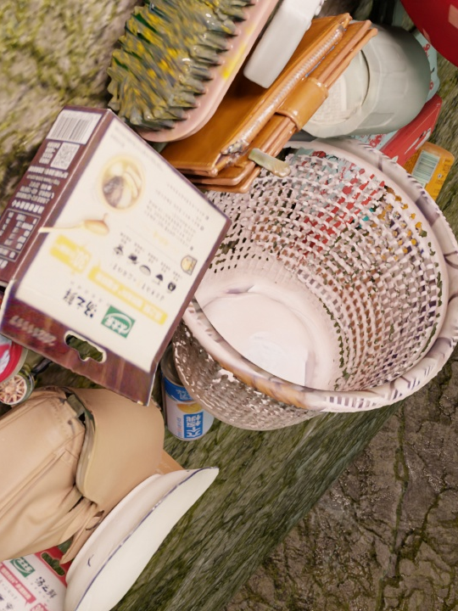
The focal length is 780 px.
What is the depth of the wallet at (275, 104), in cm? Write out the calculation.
Endpoints: (196, 184), (367, 20)
True size ≈ 14.1 cm
Size in pixels = √((367 - 196)² + (184 - 20)²) = 237 px
Distance from the camera = focal length · true size / size in pixels = 780 · 14.1 / 237 = 46.4 cm
